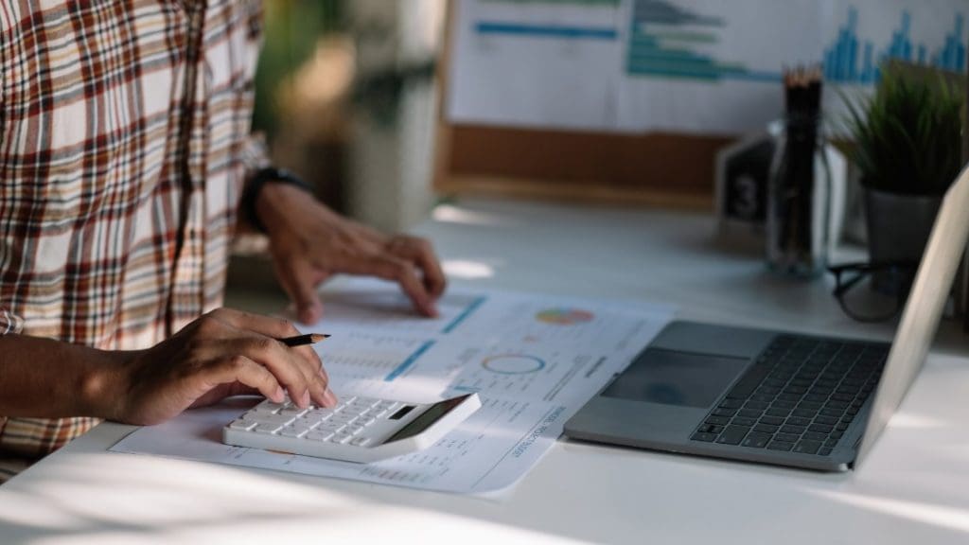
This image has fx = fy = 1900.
What's the distance from my viewpoint to the financial report paper @ [437, 365]? No need to be exact.
=> Around 1225 mm.
Which is nearer in depth, pixel [787, 296] or the white calculator @ [350, 427]?
=> Closer: the white calculator @ [350, 427]
How far is the gray flower pot @ [897, 233] from me, looking through this camera? No need to be exact.
=> Roughly 1385 mm.
From the camera, how far is the laptop keyboard @ [796, 396]? No need to be exact.
=> It's 1161 mm away.
Would you say pixel [614, 43] is behind pixel [199, 430], depth-wise, from the camera's view?
=> Yes.
What's the distance from my viewpoint to pixel [455, 455]? No need to be exact.
=> About 1075 mm.
dist the white calculator @ [350, 427] to the financial report paper @ [437, 365]? No need to be exact.
=> It's about 144 mm.
